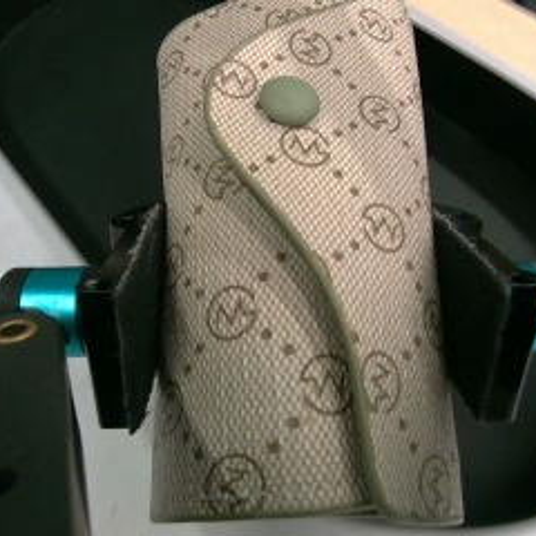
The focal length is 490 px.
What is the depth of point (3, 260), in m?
0.171
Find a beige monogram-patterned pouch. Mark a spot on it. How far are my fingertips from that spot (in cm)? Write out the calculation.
Where the fingertips would meet: at (290, 295), depth: about 11.2 cm
Beige monogram-patterned pouch: at (307, 412), depth: about 7.8 cm
Forward = object depth - fingertip depth = 7.8 - 11.2 = -3.4 cm
Right of the fingertips: about 0.0 cm
Down from the fingertips: about 1.7 cm
Total distance = sqrt(forward^2 + right^2 + down^2) = sqrt((-3.4)^2 + 0.0^2 + 1.7^2) = 3.8 cm
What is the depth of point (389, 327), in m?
0.084
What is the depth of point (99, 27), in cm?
23.5
